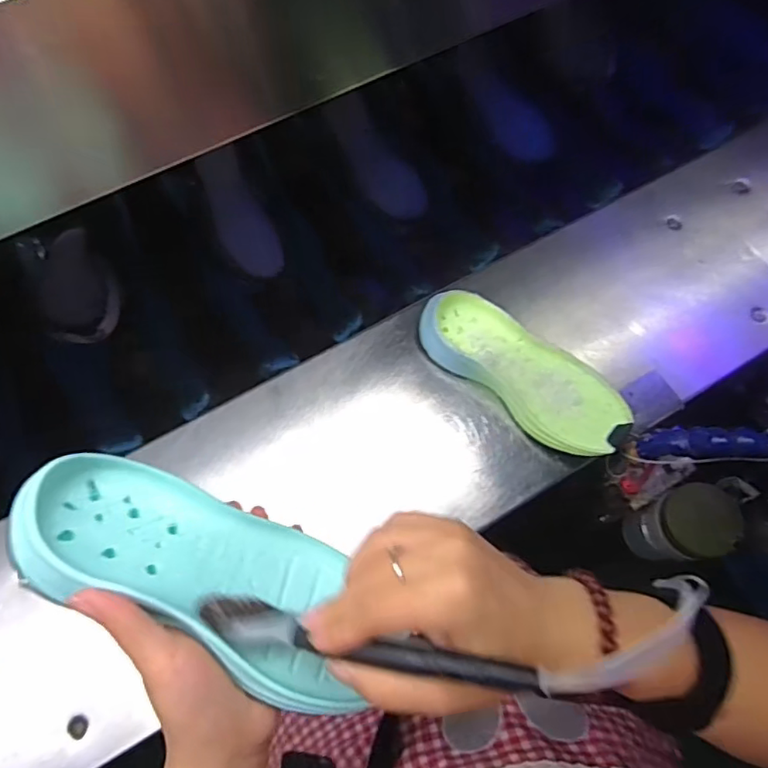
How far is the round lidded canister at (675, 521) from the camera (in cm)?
60.7
